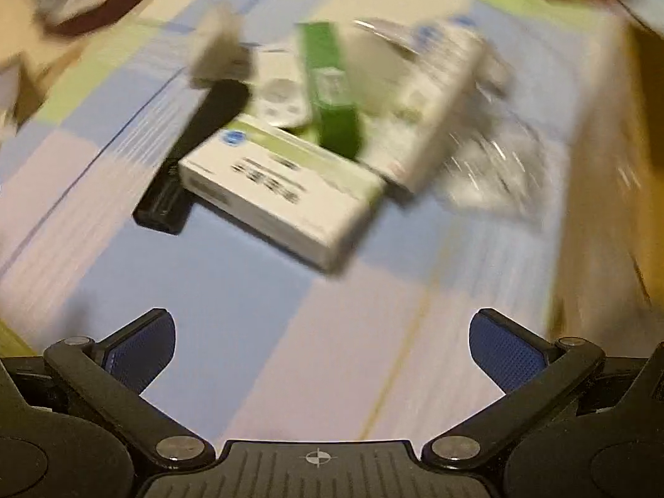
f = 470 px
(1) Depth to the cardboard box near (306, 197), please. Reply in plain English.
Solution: Roughly 29.2cm.
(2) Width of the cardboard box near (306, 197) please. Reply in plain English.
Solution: Somewhere near 7.1cm.
